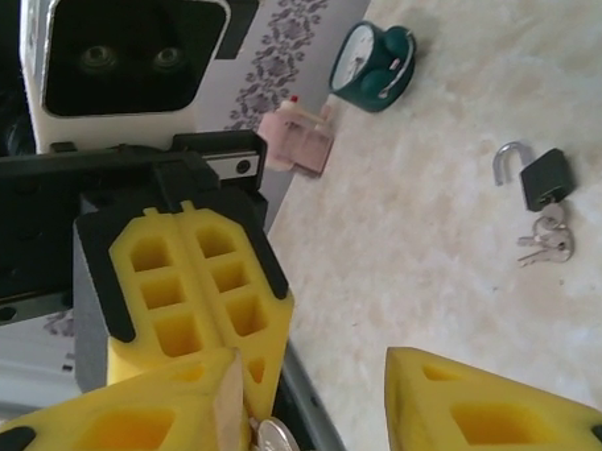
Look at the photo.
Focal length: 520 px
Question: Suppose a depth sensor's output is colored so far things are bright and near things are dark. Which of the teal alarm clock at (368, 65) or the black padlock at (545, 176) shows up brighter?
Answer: the teal alarm clock

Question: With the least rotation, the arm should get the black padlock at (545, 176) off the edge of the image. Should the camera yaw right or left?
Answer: left

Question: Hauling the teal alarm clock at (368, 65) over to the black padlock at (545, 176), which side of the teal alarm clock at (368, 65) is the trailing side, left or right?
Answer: left

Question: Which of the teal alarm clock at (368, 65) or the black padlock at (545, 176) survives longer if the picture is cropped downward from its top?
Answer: the black padlock

